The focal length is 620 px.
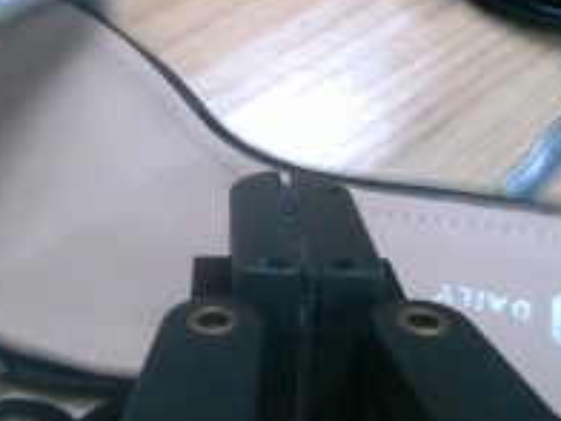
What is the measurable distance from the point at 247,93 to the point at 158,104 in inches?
1.64

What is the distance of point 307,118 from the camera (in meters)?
0.169

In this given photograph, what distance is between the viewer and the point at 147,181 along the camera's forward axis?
0.396 ft

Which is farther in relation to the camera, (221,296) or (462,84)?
(462,84)

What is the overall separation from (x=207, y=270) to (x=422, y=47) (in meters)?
0.123

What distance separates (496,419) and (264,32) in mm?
139

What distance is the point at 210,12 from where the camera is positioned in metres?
0.177

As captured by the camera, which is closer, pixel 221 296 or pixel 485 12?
pixel 221 296

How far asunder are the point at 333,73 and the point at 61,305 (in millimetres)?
107

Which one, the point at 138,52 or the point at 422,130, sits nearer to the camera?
the point at 138,52

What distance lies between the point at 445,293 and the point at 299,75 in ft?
0.242

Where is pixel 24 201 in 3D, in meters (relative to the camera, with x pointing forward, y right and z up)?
(0.112, -0.047, 0.002)

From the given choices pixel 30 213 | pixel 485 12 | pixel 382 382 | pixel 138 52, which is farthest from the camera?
pixel 485 12

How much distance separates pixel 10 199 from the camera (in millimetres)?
111

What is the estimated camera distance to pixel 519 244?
152mm

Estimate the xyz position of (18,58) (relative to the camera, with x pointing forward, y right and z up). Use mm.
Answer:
(129, -55, 32)

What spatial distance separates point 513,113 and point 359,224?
10.9 cm

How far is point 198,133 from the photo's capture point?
13.1cm

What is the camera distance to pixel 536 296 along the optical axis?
14.3 cm

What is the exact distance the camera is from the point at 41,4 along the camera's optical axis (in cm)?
13.6

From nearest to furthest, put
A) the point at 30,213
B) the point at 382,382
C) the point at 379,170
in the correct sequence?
the point at 382,382 < the point at 30,213 < the point at 379,170

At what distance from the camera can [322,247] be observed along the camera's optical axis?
0.091 meters

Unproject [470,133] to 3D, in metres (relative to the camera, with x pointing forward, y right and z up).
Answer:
(0.180, 0.054, 0.022)
